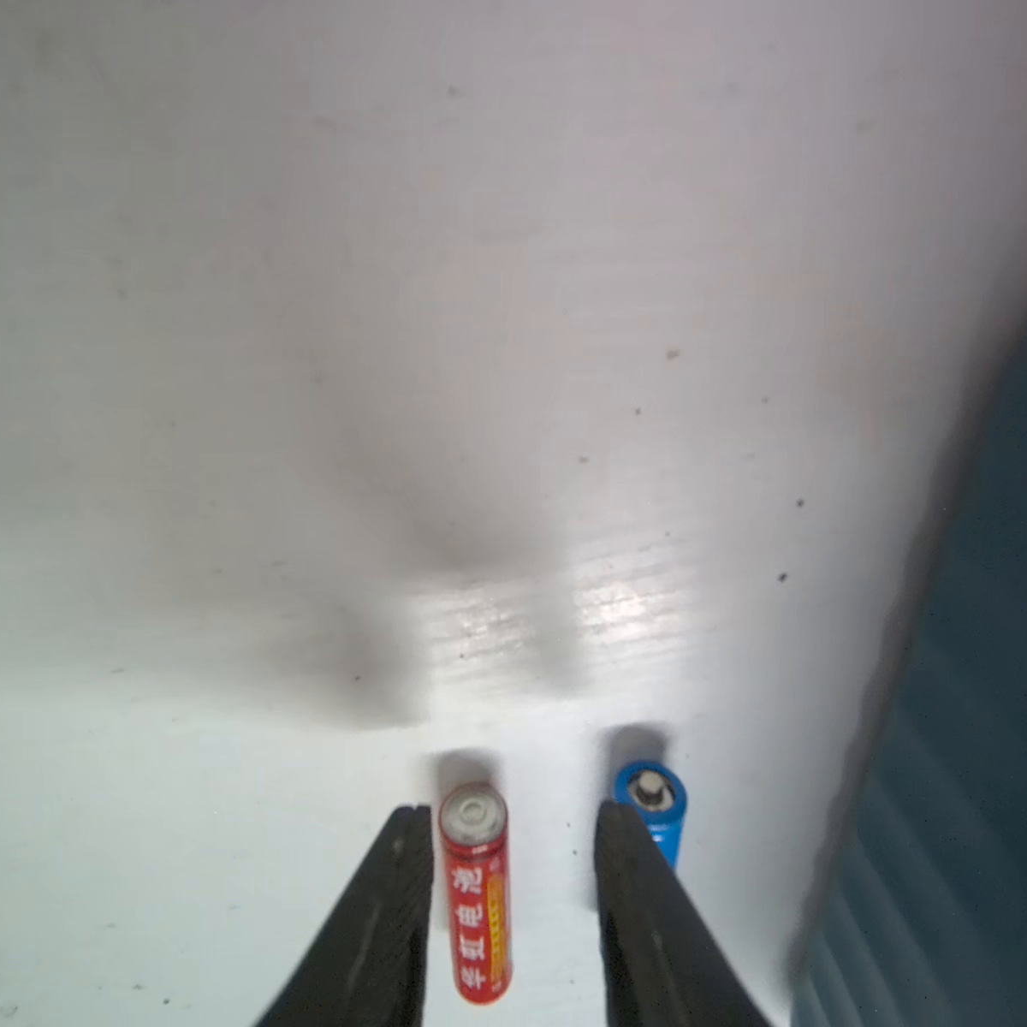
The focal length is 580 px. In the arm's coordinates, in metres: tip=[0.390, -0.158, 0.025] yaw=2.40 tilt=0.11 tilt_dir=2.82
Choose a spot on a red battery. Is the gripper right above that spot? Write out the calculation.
Red battery: at (475, 896)
Spot straight below the gripper: (512, 747)
Gap right in the image ≈ -0.009 m
Gap up in the image ≈ -0.023 m
Image right, in the arm's axes = (cos(yaw), sin(yaw)) = (cos(2.40), sin(2.40)) = (-0.737, 0.675)
Image up, in the arm's axes = (-sin(yaw), cos(yaw)) = (-0.675, -0.737)
Move = gap right × image right + gap up × image up = -0.009 × (-0.737, 0.675) + (-0.023) × (-0.675, -0.737) = (0.022, 0.011) m
New position = tip + move = (0.390, -0.158) + (0.022, 0.011) = (0.412, -0.147) m
Length of the move = √(0.022² + 0.011²) = 0.025 m
Lined up (within 0.02 m)? 0.025 ≥ 0.02, so no
